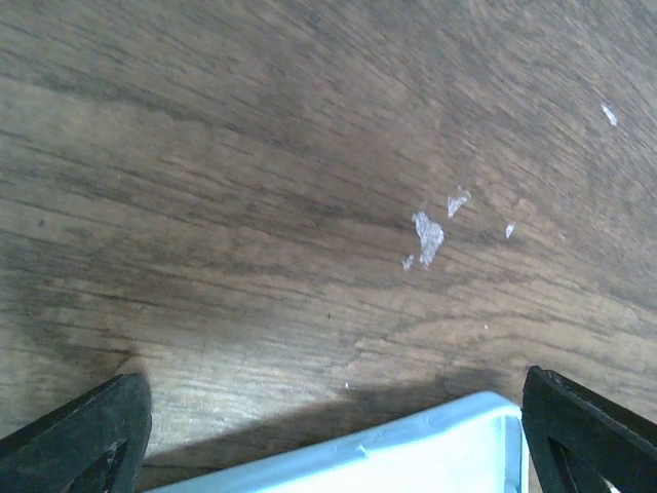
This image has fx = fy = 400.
How far from the camera would you say the light blue case at (464, 446) is?
[1] 2.2 in
[2] 3.4 in
[3] 1.4 in
[4] 5.3 in
4
Operator check: the light blue case at (464, 446) left or right of TCP?
[1] right
[2] left
1
